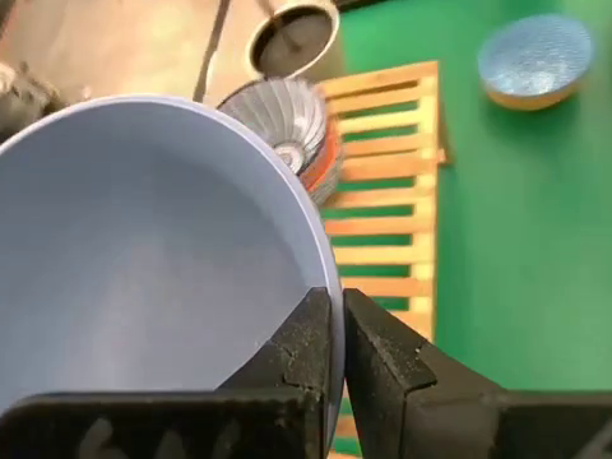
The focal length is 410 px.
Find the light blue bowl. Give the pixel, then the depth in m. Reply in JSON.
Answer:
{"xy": [537, 60], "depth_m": 0.494}

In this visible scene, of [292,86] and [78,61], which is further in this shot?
[78,61]

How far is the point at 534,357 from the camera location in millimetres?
419

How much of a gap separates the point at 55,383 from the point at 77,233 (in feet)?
0.183

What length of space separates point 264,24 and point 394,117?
0.948 feet

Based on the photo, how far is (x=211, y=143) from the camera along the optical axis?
0.131 meters

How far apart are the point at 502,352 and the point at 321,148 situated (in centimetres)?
29.6

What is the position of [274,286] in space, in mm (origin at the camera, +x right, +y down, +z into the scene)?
(-11, 20, 145)

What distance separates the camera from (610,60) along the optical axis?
50.2cm

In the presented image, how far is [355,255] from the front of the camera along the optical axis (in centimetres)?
35.5

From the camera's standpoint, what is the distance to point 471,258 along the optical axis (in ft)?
1.577

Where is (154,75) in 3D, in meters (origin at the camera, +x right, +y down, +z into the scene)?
(-0.846, -0.859, 2.291)

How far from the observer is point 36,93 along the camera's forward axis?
2719 mm

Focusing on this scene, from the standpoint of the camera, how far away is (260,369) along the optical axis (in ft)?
0.209

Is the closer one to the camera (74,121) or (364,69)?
(74,121)

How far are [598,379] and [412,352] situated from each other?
0.432 m

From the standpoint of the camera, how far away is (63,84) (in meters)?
2.674

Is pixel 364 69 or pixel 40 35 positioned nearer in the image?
pixel 364 69
